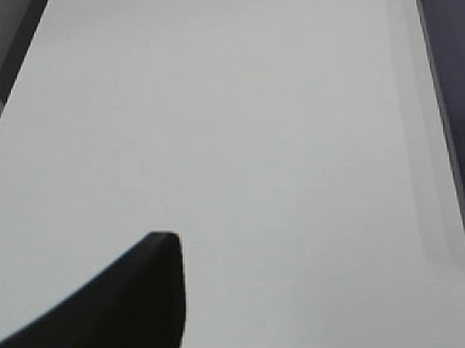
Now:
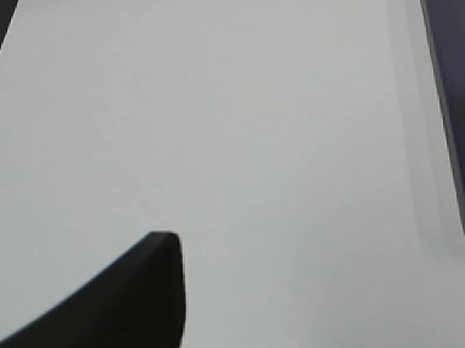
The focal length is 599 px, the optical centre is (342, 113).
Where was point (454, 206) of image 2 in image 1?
[457, 220]
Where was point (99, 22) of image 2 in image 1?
[112, 49]
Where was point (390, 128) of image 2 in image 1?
[393, 146]
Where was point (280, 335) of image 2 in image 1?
[284, 346]
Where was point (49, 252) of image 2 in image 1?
[57, 265]
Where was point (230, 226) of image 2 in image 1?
[236, 240]
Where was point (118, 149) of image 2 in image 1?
[128, 167]
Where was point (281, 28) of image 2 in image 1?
[288, 54]
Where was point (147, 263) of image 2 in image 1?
on the gripper
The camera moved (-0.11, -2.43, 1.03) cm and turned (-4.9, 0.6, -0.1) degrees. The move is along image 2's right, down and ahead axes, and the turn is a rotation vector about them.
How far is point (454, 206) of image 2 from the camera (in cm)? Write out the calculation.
In image 1: (457, 220)
Lens distortion: small
Without the rotation = (457, 220) rotated by (4.9, -0.6, 0.1) degrees = (449, 168)
Parallax in y = 168 - 206 = -38 px
Pixels from centre = 168 - 113 = 55 px
Depth = (focal length · move down - pixels from centre · move ahead) / parallax = (599 · (-2.43) - 55 · 1.03) / (-38) = (-1455.57 - 56.65) / (-38) = -1512.22 / (-38) = 39.8 cm
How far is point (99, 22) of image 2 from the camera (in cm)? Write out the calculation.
In image 1: (112, 49)
Lens distortion: small
Without the rotation = (112, 49) rotated by (4.9, -0.6, 0.1) degrees = (102, -4)
Parallax in y = -4 - 22 = -26 px
Pixels from centre = -4 - 113 = -117 px
Depth = (focal length · move down - pixels from centre · move ahead) / parallax = (599 · (-2.43) - (-117) · 1.03) / (-26) = (-1455.57 - (-120.51)) / (-26) = -1335.06 / (-26) = 51.3 cm
